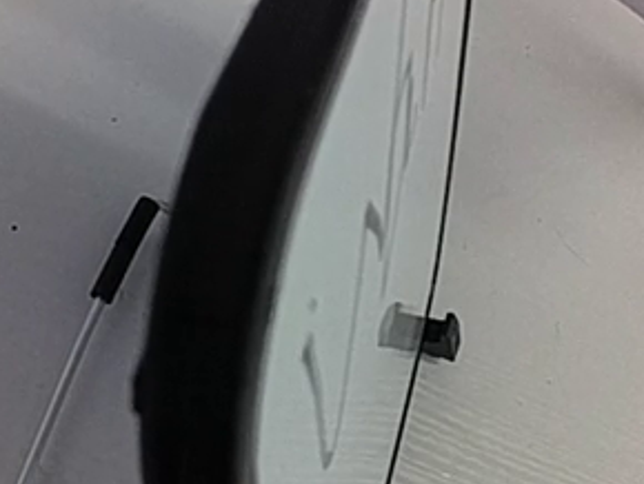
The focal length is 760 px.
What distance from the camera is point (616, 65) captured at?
587mm

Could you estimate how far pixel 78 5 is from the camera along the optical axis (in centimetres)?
40.0

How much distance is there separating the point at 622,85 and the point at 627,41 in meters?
0.066

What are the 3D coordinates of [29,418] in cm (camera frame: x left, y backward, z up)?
(12.0, -29.2, -7.4)

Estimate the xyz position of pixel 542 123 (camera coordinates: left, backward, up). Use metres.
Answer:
(-0.155, -0.510, 0.082)

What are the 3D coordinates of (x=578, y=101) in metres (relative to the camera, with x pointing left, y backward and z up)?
(-0.193, -0.539, 0.104)

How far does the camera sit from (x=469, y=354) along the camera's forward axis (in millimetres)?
394

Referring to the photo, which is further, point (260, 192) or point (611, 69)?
point (611, 69)

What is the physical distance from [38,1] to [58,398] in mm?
228

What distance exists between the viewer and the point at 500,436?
378 millimetres

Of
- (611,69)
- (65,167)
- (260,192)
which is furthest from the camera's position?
(611,69)

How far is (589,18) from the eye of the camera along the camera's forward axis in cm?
60.6

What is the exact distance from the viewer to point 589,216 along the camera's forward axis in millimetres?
483

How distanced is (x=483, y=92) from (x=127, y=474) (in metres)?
0.340

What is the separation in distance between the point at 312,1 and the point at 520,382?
1.263 ft

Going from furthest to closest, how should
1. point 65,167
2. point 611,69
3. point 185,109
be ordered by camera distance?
point 611,69
point 185,109
point 65,167

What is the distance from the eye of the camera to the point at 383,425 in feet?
1.143

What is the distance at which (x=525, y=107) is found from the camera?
510mm

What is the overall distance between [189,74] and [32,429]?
213 millimetres

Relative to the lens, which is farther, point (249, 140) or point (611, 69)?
point (611, 69)

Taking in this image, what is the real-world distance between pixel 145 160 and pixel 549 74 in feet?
1.054

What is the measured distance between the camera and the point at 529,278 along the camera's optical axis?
436mm

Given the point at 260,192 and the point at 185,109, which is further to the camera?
the point at 185,109
